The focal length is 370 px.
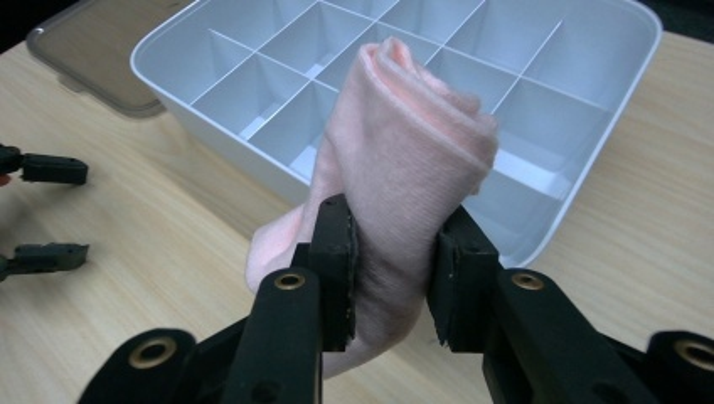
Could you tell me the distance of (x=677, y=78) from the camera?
0.314 m

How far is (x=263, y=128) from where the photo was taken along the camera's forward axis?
0.254 meters

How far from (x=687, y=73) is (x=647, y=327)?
0.239m

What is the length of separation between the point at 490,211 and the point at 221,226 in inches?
7.75

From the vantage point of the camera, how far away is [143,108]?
34.1 cm

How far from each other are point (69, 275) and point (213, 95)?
171 millimetres

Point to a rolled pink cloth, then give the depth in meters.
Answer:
[404, 159], 0.078 meters

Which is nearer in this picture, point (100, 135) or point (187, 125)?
point (187, 125)

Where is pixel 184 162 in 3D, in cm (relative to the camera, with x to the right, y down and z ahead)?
(-14.8, -3.4, 31.3)

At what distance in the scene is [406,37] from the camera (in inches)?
11.35

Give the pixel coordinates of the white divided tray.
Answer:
(607,108)

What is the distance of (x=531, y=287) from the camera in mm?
67

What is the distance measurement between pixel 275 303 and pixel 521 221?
210mm

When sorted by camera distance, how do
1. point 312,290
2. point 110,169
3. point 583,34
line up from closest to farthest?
point 312,290 < point 583,34 < point 110,169

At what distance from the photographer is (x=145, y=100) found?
354mm

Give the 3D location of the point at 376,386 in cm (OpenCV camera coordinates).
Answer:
(1.2, 11.0, 21.6)

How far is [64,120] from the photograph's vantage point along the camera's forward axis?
0.354 meters

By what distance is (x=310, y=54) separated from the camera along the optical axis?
1.132 ft

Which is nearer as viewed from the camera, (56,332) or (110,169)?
(56,332)
